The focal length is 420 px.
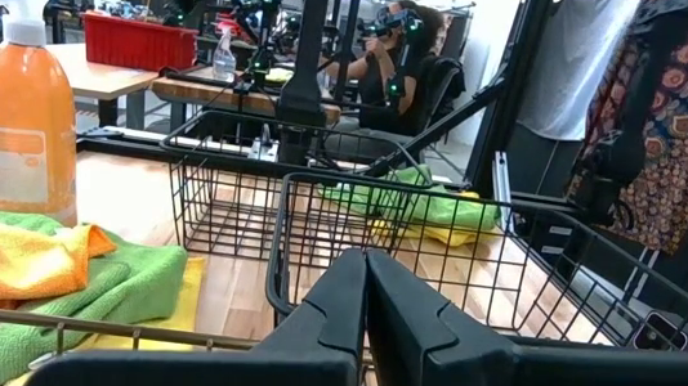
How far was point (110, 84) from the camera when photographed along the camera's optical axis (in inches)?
60.23

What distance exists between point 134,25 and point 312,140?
1768 mm

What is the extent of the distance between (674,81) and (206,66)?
2581 millimetres

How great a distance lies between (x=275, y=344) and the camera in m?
0.06

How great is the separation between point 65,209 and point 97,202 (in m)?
0.11

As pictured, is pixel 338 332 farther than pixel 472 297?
No

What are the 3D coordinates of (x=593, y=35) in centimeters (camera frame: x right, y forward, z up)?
(170.3, 289.6, 108.0)

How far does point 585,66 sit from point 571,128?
0.42 m

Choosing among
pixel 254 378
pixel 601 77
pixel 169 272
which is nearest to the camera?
pixel 254 378

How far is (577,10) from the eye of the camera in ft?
10.18

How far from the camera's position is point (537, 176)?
10.604ft

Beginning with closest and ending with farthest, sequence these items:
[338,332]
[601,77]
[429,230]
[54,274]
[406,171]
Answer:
[338,332] → [54,274] → [429,230] → [406,171] → [601,77]

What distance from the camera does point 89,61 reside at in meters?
2.05

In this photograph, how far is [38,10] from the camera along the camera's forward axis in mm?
388

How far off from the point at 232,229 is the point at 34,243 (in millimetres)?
257

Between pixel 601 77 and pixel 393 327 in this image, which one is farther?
pixel 601 77

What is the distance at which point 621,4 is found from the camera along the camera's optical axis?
2.71 metres

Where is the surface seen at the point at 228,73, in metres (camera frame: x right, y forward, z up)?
(-0.606, 2.171, 0.625)

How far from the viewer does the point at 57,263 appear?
295mm

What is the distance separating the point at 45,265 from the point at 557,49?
364.8cm

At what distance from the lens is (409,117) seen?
2.31 m

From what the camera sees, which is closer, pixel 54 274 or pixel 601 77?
pixel 54 274

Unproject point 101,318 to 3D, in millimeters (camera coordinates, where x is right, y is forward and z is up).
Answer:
(-175, 292, -90)
